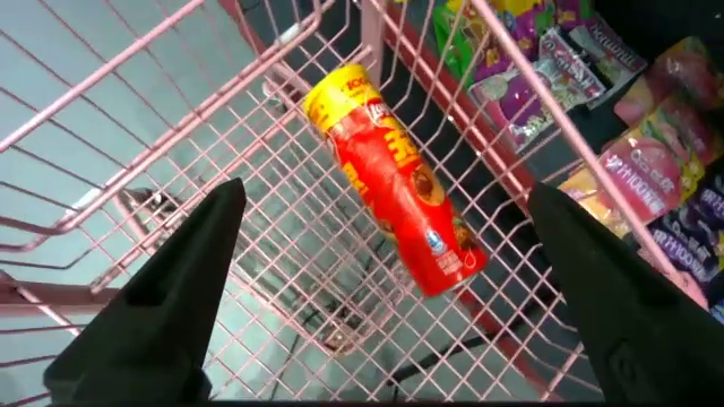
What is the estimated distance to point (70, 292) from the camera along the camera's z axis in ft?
0.98

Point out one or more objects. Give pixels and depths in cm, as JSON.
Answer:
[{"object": "red chip can", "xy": [389, 180], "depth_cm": 28.8}]

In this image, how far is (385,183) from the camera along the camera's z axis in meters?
0.29

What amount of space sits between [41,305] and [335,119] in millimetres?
251

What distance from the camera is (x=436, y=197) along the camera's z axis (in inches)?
11.42

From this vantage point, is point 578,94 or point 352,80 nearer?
point 352,80

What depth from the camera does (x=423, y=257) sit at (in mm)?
288

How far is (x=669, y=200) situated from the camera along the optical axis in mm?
456

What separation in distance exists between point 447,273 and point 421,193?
0.06 m

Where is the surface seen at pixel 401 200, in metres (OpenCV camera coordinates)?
(0.031, -0.007, 0.287)

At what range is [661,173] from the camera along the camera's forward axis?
454 mm

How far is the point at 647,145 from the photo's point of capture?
45.2 centimetres

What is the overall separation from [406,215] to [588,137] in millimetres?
346

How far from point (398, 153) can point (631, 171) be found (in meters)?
0.35

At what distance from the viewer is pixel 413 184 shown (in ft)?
0.94

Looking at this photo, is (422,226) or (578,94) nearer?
(422,226)

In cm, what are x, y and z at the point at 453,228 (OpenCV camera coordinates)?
(7.1, 1.5, 28.8)
